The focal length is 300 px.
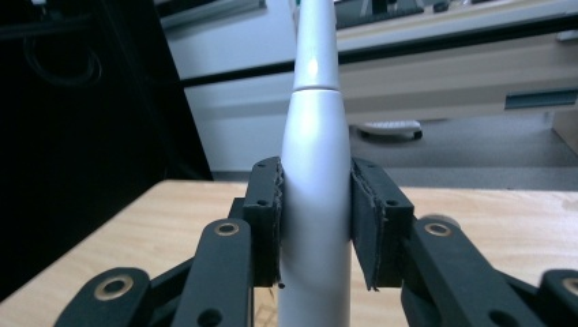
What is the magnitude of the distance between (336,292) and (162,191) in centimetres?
59.1

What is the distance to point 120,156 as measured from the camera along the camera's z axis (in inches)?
56.26

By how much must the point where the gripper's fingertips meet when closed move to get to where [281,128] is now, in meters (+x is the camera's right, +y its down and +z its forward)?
(-0.044, -0.185, 1.425)

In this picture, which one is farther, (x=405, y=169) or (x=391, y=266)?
(x=405, y=169)

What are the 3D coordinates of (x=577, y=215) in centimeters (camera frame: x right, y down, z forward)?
(32.3, 5.9, 33.0)

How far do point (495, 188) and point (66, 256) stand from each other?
1453mm

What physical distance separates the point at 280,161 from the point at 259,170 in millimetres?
13

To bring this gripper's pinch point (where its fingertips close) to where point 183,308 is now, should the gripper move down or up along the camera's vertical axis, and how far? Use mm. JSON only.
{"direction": "down", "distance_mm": 17}

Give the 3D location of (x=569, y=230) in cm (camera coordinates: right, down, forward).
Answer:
(30.1, 7.3, 31.6)

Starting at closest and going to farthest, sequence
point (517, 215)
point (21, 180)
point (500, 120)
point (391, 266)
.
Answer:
point (391, 266) < point (517, 215) < point (21, 180) < point (500, 120)

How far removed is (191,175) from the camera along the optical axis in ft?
5.276

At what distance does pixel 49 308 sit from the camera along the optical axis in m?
0.383

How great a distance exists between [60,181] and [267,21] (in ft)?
3.618

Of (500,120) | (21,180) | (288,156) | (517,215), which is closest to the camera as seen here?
(288,156)

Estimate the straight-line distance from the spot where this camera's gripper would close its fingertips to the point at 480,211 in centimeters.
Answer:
34.8

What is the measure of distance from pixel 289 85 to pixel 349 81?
0.282 m

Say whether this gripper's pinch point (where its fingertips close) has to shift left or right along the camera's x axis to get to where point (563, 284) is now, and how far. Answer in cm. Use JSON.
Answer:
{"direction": "right", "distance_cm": 4.2}

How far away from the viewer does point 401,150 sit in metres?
1.677

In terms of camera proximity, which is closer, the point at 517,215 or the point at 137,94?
the point at 517,215

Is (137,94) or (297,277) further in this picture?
(137,94)

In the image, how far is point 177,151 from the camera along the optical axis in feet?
5.121

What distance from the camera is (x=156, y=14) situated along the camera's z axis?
4.267 ft

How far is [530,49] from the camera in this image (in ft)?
3.367

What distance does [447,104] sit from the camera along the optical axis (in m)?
1.213

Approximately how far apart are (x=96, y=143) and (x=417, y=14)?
4.989 ft

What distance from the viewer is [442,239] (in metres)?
0.066

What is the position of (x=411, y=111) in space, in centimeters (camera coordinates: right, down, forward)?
(53.2, -22.6, 128.3)
